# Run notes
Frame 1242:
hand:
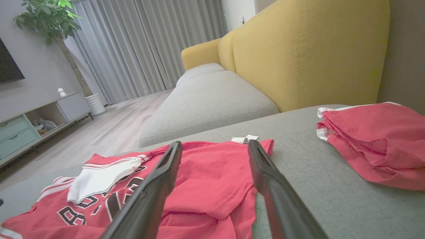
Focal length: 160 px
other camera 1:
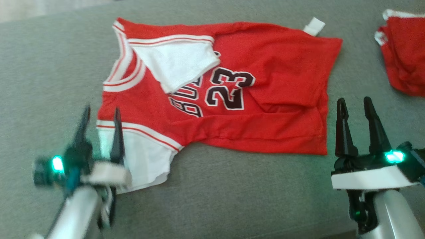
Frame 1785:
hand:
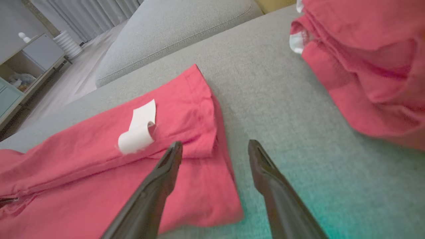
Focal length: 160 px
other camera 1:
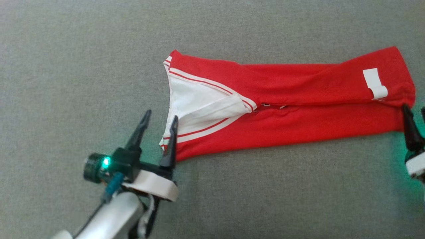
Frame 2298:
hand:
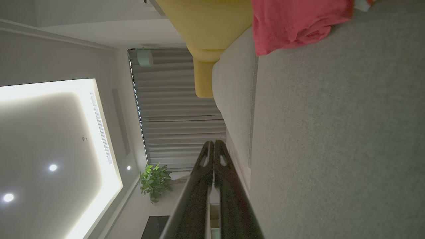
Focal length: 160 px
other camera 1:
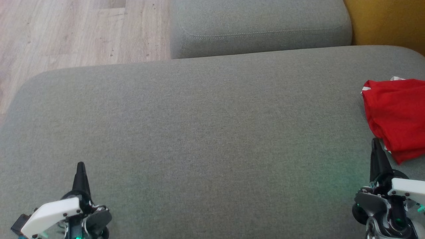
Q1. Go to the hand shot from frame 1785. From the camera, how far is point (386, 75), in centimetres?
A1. That's 8.6cm.

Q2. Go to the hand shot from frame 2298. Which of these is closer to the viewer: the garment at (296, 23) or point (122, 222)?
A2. The garment at (296, 23) is closer to the camera.

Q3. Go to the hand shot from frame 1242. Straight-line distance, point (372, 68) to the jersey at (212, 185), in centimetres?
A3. Approximately 60.4cm.

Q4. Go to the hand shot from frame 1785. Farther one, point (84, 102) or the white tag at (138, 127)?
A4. Point (84, 102), by depth.

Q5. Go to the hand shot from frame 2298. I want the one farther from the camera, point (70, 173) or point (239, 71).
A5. point (70, 173)

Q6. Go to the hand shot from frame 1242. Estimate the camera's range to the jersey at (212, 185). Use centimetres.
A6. About 23.1cm.

